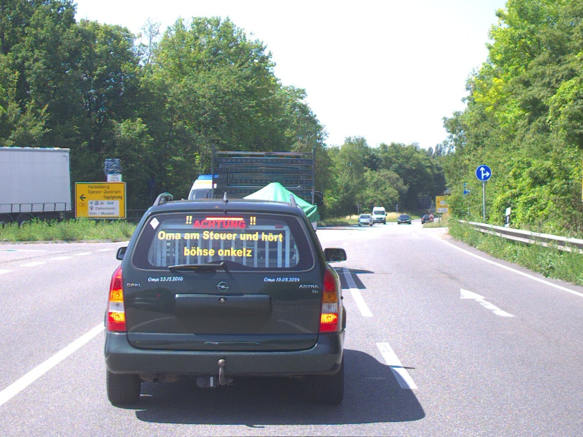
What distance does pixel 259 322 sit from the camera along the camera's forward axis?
798 cm

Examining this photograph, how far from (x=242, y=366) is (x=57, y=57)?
63778 mm

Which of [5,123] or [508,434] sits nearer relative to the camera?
[508,434]

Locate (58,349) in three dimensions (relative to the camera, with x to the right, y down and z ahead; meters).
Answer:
(-2.20, 1.24, 11.83)

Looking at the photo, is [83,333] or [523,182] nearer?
[83,333]

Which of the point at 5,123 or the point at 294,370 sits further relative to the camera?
the point at 5,123

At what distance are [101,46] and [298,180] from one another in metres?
50.6

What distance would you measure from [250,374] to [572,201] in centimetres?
2919

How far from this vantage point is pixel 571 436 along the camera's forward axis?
7.82 meters

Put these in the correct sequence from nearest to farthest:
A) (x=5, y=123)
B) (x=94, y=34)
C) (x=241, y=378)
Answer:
(x=241, y=378) < (x=5, y=123) < (x=94, y=34)

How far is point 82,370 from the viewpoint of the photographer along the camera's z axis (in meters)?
10.5

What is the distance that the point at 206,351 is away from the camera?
313 inches

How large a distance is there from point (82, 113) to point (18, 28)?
6.55 m

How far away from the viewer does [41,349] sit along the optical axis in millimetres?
11781

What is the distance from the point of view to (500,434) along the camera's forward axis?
25.7 feet

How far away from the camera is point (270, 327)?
782cm

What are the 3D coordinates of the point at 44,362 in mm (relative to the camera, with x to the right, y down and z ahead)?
(-2188, 1268, 11053)

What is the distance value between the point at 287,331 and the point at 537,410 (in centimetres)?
208

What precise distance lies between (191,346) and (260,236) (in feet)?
4.23

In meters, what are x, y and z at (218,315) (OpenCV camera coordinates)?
(-0.46, 0.61, 7.87)

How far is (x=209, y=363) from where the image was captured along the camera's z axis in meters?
7.86

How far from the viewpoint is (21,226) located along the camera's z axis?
47.4 meters

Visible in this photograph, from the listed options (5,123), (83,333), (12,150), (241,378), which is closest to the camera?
(241,378)
